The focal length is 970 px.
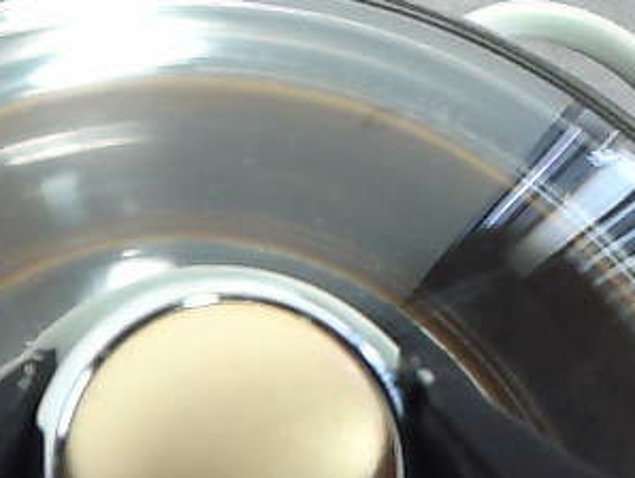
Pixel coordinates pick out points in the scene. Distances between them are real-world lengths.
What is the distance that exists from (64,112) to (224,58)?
3.7 centimetres

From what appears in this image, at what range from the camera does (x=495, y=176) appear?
0.713 ft

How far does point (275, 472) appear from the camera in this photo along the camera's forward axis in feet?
0.335

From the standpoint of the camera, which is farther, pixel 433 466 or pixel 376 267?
pixel 376 267

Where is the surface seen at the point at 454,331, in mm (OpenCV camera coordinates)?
(33, 23, 244)

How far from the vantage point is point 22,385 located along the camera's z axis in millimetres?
115

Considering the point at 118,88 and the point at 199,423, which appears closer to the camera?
the point at 199,423

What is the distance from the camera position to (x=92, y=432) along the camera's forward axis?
0.332ft

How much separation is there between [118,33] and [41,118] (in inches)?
0.99

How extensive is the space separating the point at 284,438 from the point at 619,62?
175 mm

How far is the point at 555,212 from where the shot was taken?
0.216 m

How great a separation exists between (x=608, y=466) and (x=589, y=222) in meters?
0.057

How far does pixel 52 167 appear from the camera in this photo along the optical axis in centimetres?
21.3

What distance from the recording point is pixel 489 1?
0.402 meters

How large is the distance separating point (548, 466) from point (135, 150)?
0.459ft

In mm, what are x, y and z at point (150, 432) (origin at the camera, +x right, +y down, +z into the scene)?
(-18, 20, 102)

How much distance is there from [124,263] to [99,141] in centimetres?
3.3

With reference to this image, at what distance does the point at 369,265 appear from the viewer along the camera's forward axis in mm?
238

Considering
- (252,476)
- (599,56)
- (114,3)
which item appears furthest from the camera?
(599,56)

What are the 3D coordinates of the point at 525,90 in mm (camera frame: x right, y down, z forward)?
(45, -32, 215)

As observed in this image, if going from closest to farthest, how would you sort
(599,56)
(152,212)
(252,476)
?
(252,476)
(152,212)
(599,56)

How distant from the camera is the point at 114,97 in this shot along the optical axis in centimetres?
20.9

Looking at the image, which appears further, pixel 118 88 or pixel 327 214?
pixel 327 214
